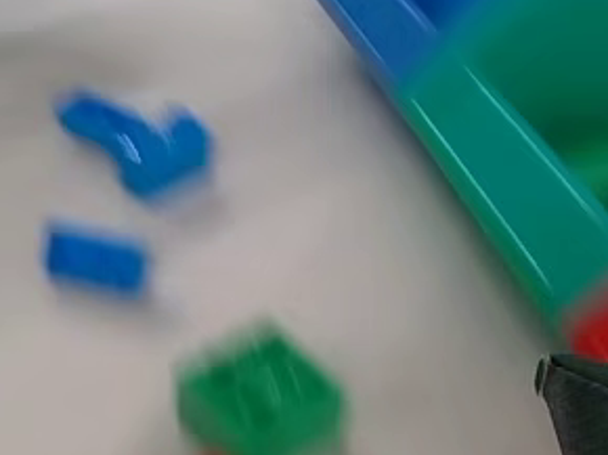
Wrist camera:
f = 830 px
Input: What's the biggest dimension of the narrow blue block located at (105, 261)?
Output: Approximately 3cm.
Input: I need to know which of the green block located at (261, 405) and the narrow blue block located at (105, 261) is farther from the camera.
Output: The narrow blue block is farther.
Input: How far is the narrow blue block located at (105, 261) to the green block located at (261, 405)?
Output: I'd say 7cm.
